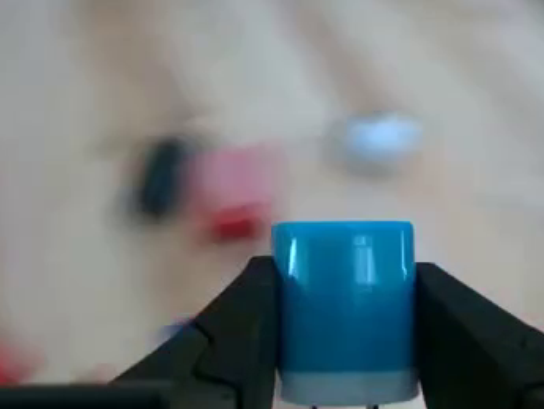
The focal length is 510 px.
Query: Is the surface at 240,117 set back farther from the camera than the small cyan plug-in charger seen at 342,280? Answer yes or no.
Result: yes
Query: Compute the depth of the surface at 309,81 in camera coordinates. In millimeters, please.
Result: I'd say 405mm.
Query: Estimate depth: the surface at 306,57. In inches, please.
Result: It's 16.5in away.
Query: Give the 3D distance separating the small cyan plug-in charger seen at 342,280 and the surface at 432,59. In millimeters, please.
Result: That's roughly 362mm.
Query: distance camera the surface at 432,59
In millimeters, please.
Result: The depth is 410mm.
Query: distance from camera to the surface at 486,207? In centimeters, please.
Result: Looks like 33.7cm.
